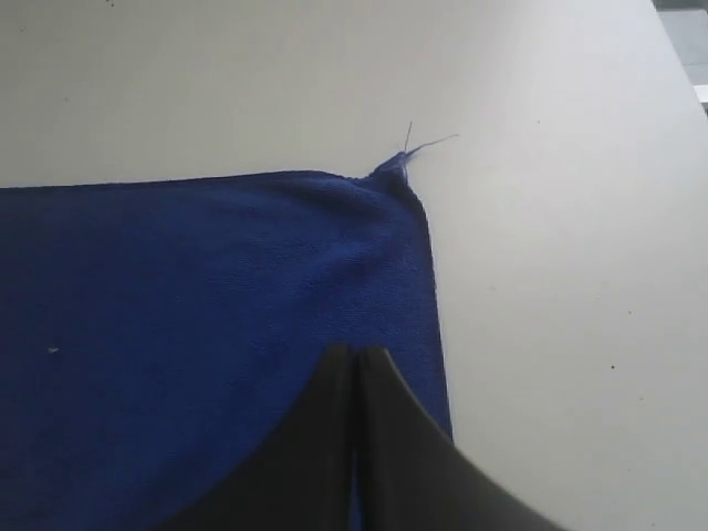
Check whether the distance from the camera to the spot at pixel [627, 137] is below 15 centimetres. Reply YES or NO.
NO
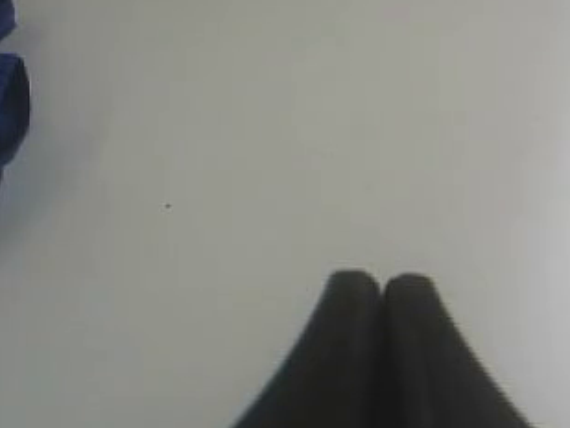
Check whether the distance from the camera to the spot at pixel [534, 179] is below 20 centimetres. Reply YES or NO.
NO
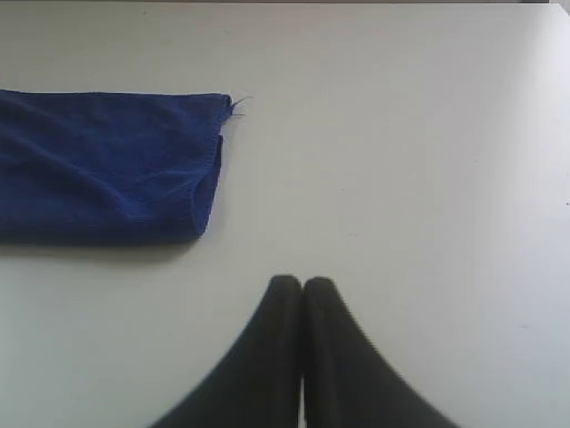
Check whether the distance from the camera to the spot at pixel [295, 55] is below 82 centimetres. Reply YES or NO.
YES
